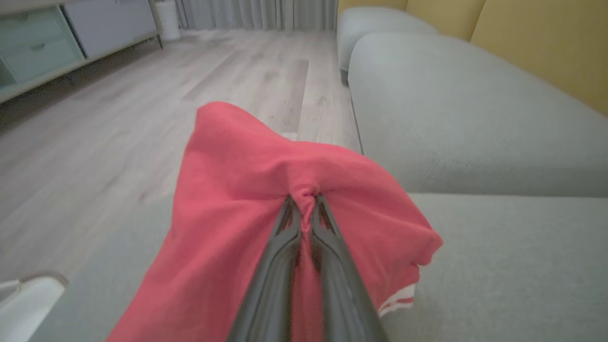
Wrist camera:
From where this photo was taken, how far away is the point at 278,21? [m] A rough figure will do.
Around 2.94 m.

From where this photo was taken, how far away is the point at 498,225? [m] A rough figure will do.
Around 0.25 m.

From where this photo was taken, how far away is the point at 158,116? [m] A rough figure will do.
Around 1.22 m.

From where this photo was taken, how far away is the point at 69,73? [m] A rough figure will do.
Around 1.62 m.

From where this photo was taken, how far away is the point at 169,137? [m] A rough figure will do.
Around 1.08 m.

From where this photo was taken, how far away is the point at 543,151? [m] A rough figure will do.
Around 0.41 m.

